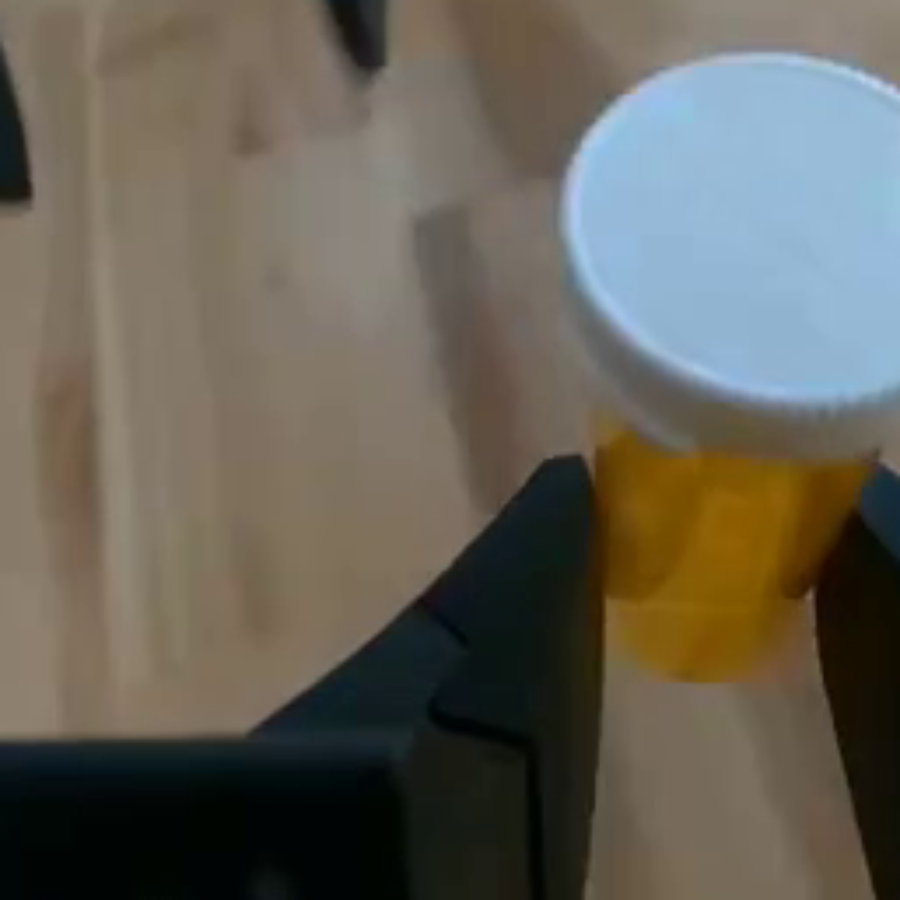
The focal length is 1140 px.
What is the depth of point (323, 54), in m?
0.376
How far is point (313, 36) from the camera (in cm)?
38.1
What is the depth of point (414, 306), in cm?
31.0
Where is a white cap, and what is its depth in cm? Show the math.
Location: (779, 222)
Edges: (782, 57), (782, 457)
Apparent span = 457 - 57 = 400 px
Physical span ≈ 2.6 cm
Distance = focal length · physical span / apparent span = 1140 · 2.6 / 400 = 7.4 cm
